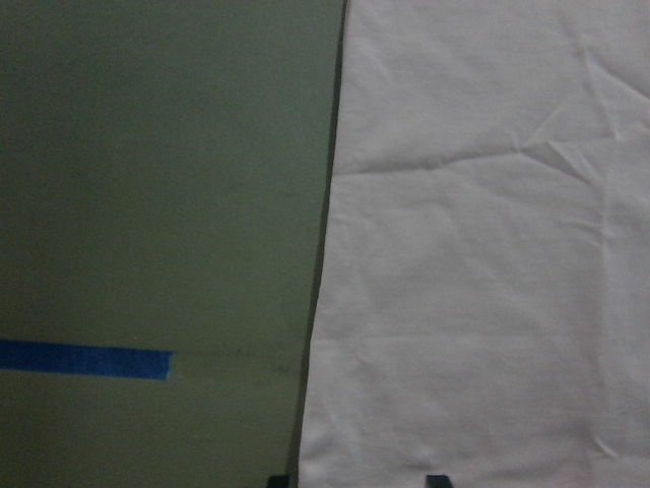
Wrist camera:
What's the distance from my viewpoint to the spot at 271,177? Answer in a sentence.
I'd estimate 180 millimeters.
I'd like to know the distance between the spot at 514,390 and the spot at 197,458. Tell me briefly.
About 122 millimeters, straight-line.
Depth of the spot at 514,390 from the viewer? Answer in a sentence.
The spot at 514,390 sits about 183 millimeters away.
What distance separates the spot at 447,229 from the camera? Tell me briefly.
Somewhere near 185 millimeters.
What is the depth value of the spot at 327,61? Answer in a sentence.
It's roughly 184 millimeters from the lens.
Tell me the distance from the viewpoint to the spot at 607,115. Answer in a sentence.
I'd say 190 millimeters.
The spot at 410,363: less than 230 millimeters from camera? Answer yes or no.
yes
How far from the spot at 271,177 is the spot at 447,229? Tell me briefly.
71 millimeters
